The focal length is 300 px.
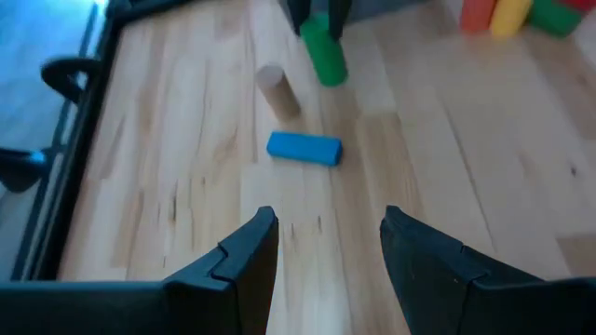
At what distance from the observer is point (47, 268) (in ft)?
1.094

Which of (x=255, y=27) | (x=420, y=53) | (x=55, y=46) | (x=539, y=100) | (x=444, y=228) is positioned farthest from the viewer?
(x=55, y=46)

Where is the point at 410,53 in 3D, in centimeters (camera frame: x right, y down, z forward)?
(12.2, -13.0, 33.3)

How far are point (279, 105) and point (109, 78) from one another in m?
0.322

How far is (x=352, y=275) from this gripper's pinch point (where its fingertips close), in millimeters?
165

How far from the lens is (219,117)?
0.371 m

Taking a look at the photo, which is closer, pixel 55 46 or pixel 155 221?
pixel 155 221

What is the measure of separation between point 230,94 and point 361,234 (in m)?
0.239

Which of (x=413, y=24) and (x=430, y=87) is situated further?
(x=413, y=24)

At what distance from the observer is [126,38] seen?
502 millimetres

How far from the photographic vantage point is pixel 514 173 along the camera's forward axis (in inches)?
9.95

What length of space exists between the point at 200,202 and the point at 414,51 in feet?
0.945

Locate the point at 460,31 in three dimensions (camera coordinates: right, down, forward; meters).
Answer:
(0.175, -0.153, 0.327)

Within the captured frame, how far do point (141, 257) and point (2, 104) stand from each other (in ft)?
8.572

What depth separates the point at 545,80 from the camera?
0.914ft

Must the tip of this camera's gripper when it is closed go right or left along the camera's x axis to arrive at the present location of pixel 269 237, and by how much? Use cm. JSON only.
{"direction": "left", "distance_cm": 1.9}

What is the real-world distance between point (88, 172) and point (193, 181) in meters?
0.168

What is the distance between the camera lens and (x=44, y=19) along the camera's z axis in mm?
2403

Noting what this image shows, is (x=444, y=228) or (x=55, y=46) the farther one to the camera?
(x=55, y=46)

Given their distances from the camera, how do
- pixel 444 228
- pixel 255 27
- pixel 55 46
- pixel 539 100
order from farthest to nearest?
pixel 55 46 > pixel 255 27 > pixel 539 100 > pixel 444 228

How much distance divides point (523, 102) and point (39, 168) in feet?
7.055

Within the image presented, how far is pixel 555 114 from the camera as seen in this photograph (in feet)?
0.864

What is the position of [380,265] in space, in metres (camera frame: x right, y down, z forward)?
(0.067, 0.080, 0.252)

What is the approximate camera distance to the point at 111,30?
1.637 feet

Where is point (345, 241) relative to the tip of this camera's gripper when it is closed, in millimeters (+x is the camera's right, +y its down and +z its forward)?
(30, 44, 158)

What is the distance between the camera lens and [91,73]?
45.7 cm

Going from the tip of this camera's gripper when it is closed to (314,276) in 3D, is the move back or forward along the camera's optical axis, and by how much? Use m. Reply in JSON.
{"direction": "forward", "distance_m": 0.153}
